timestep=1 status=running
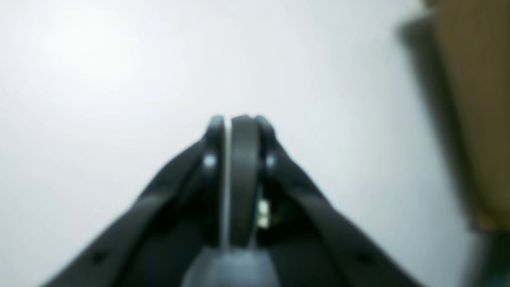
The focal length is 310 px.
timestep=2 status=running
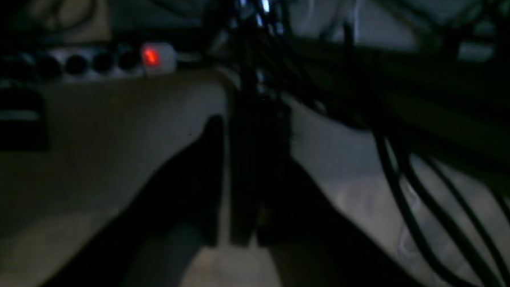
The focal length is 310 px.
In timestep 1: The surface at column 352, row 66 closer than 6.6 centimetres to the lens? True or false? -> False
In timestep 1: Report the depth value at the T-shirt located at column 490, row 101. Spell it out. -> Fourteen centimetres
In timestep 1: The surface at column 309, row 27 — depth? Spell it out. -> Thirteen centimetres
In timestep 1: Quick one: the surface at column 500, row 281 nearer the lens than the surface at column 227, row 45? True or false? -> False
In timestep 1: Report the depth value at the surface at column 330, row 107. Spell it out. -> Thirteen centimetres
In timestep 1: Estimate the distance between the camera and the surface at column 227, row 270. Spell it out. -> Twelve centimetres
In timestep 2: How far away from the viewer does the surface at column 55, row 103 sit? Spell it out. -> Fifty-six centimetres
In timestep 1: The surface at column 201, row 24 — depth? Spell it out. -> Twelve centimetres
